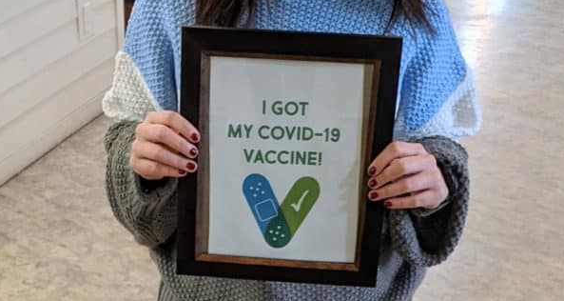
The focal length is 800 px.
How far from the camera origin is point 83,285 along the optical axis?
1.73 metres

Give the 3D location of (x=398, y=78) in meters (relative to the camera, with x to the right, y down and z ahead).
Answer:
(0.10, -0.06, 0.70)

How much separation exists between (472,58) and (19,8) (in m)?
1.78

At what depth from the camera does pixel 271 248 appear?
75 centimetres

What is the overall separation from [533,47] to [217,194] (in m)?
2.80

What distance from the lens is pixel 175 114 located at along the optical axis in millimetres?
713

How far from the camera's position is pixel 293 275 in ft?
2.47

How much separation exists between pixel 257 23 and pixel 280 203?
0.57ft

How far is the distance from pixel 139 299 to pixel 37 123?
0.68m

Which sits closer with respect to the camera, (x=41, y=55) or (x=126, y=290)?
(x=126, y=290)

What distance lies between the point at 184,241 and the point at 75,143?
1.57 m

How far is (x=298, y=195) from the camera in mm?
739

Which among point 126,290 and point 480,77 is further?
point 480,77

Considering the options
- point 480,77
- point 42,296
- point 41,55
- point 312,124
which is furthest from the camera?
point 480,77

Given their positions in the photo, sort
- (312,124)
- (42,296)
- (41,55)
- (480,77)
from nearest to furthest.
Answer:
(312,124)
(42,296)
(41,55)
(480,77)

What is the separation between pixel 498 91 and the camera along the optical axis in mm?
2803

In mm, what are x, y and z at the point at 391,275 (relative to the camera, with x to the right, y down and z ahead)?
(118, 135, 866)

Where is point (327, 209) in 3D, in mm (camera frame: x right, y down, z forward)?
(42, 54, 745)

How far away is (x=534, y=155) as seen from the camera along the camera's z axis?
2.38 m

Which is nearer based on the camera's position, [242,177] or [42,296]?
[242,177]

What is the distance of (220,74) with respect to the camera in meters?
0.70

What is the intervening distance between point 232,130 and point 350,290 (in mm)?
235

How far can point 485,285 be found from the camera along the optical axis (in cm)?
183
